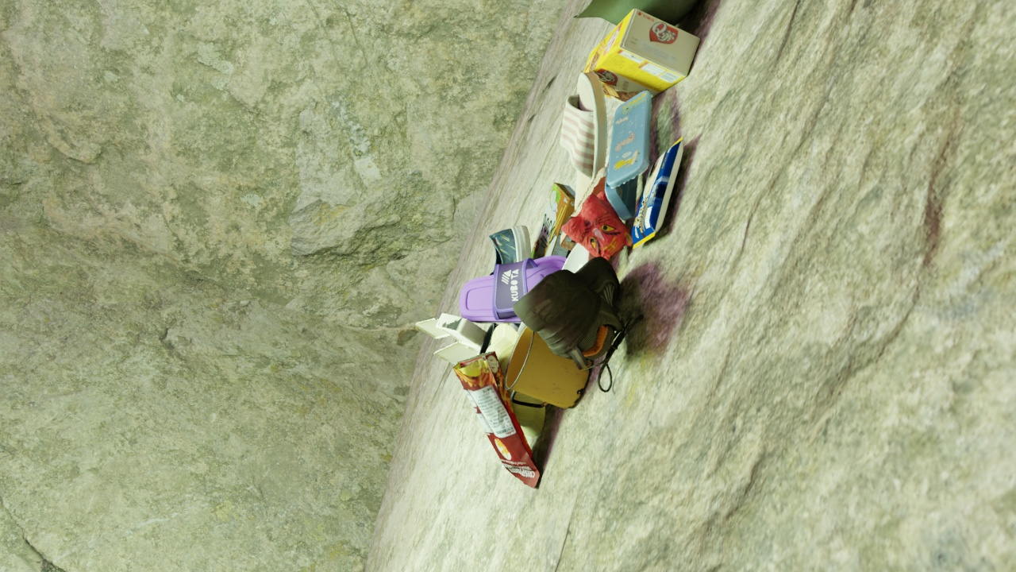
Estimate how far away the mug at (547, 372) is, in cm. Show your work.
Edges: (511, 355), (586, 387)
Physical span across the line of sight: about 11.4 cm
Apparent span = sqrt((586 - 511)^2 + (387 - 355)^2) = 82 px
Focal length: about 730 px
Depth = focal length * physical span / apparent span = 730 * 11.4 / 82 = 101.5 cm
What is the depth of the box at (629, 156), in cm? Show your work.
Edges: (638, 93), (626, 222)
Physical span across the line of sight: about 18.5 cm
Apparent span = sqrt((638 - 626)^2 + (222 - 93)^2) = 130 px
Depth = focal length * physical span / apparent span = 730 * 18.5 / 130 = 103.9 cm
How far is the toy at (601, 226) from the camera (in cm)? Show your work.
Edges: (582, 204), (629, 245)
Physical span across the line of sight: about 9.0 cm
Apparent span = sqrt((629 - 582)^2 + (245 - 204)^2) = 62 px
Depth = focal length * physical span / apparent span = 730 * 9.0 / 62 = 106.0 cm
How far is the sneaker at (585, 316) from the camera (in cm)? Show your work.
Edges: (518, 300), (610, 389)
Physical span across the line of sight: about 15.8 cm
Apparent span = sqrt((610 - 518)^2 + (389 - 300)^2) = 128 px
Depth = focal length * physical span / apparent span = 730 * 15.8 / 128 = 90.1 cm
